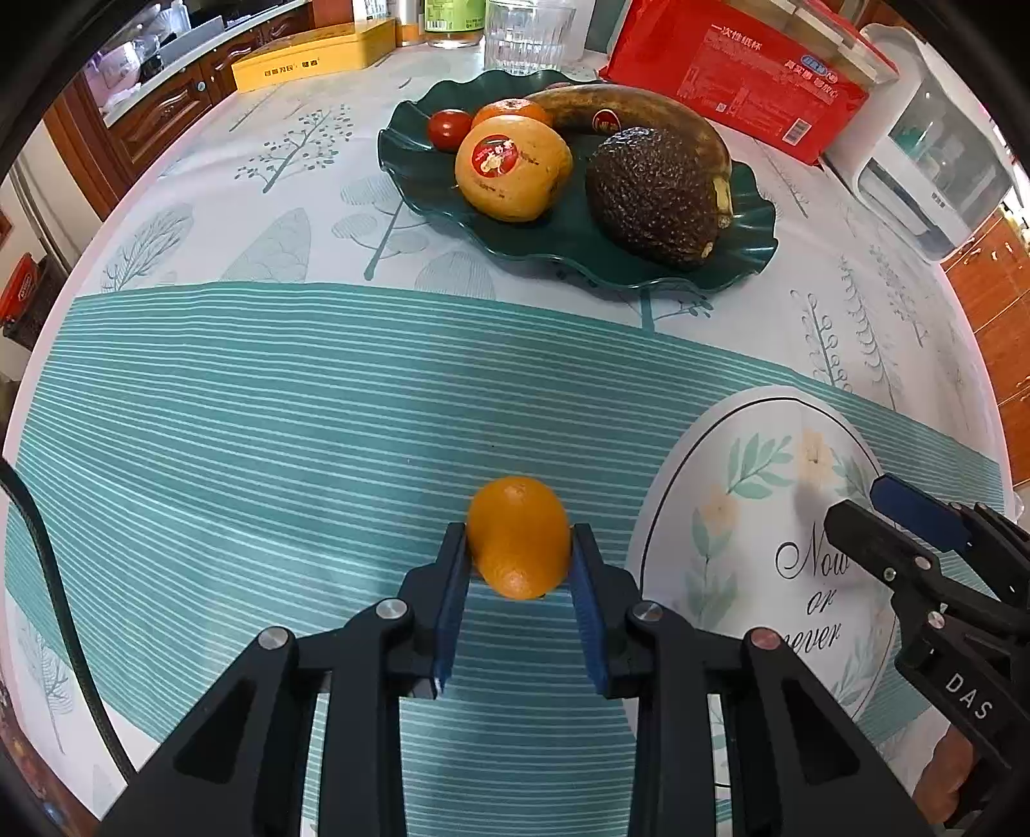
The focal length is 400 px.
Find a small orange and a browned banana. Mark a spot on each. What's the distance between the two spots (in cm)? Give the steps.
Small orange: at (519, 536), depth ≈ 10.3 cm
Browned banana: at (644, 116), depth ≈ 14.6 cm
Gap in the image plane ≈ 20.3 cm
Depth gap = 14.6 − 10.3 = 4.3 cm
Total distance = √(gap in the image plane² + depth gap²) = √(20.3² + 4.3²) = 20.8 cm
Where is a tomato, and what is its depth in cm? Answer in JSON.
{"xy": [449, 127], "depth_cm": 17.2}
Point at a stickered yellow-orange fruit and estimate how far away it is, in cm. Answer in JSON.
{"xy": [514, 169], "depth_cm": 13.5}
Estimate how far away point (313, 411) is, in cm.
13.7
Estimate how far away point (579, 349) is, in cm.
15.8
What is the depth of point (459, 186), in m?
0.151
